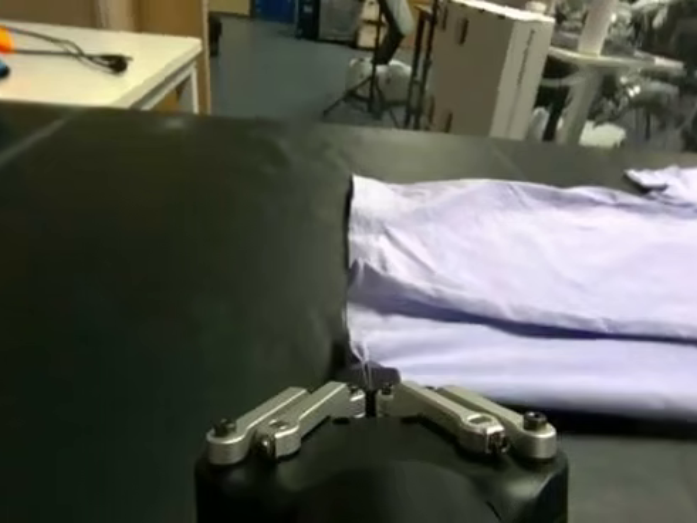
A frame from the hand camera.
If you measured from the camera, would the surface at 659,365 or the surface at 125,209 be closer? Return JSON.
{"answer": "surface at 659,365"}

For this image, determine the depth of the surface at 304,83. Measure in centimetres. Return JSON.
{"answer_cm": 412.9}

Could you estimate how far the surface at 266,353 is from the camera (centimetres)? Return JSON.
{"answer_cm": 26.5}

How far is the surface at 622,401 to the surface at 601,378 (centimetres)? Return JSON.
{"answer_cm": 1.7}

What's the z-distance of the surface at 469,151 from the camera (centimetres)? Return JSON.
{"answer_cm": 56.6}

Checking: how far is the surface at 659,365 from the surface at 266,353 (centimetres)? Return JSON.
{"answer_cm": 22.8}

